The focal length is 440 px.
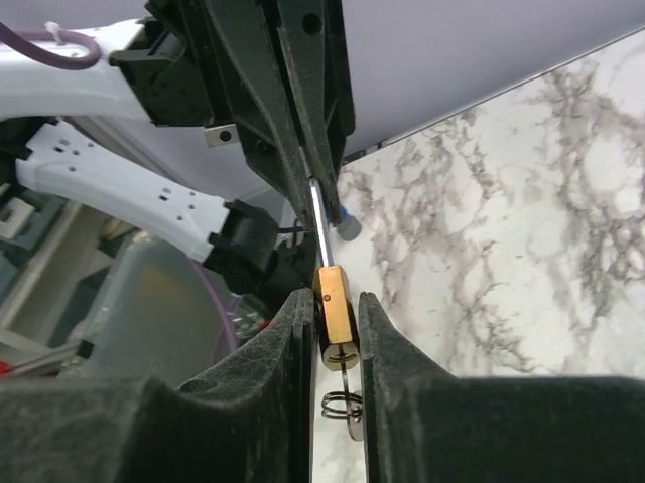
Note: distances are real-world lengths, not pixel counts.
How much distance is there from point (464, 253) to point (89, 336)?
0.737m

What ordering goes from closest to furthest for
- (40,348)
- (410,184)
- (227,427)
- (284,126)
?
(227,427)
(284,126)
(410,184)
(40,348)

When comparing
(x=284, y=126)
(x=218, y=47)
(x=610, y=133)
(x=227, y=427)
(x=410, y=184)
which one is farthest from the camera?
(x=410, y=184)

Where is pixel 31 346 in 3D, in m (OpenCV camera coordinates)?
(-1.218, 0.443, 1.915)

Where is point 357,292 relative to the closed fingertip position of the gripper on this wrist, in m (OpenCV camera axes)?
(0.037, 0.042, 0.379)

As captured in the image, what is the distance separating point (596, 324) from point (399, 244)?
0.788ft

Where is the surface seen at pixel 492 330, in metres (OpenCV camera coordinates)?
(0.159, 0.084, 0.398)

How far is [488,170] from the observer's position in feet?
1.704

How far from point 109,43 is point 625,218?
45.1cm

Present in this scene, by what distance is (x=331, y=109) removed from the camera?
0.676 ft

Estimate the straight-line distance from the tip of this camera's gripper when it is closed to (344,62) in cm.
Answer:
12.2

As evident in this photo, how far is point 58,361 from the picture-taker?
0.834m

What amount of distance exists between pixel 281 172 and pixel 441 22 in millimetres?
496

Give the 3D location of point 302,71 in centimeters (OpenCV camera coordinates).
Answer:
(-0.7, -6.7, 17.4)

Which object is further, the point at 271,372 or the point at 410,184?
the point at 410,184

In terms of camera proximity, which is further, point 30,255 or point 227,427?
point 30,255

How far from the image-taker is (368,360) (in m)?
0.085

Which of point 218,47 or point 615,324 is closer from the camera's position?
point 218,47

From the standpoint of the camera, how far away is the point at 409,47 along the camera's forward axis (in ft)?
2.008

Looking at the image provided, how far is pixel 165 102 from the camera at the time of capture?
31.5cm

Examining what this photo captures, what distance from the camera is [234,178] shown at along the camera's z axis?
32.43 inches

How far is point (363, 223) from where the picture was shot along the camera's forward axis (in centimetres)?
59.6

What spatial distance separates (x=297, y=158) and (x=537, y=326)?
1.001 feet

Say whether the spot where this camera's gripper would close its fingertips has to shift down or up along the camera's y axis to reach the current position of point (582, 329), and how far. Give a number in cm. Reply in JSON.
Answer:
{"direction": "down", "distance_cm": 5.5}

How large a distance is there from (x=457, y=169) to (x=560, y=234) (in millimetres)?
174

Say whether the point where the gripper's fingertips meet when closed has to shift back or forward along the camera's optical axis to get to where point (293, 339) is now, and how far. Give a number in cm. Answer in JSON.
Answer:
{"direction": "back", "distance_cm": 5.0}

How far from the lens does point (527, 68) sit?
0.614m
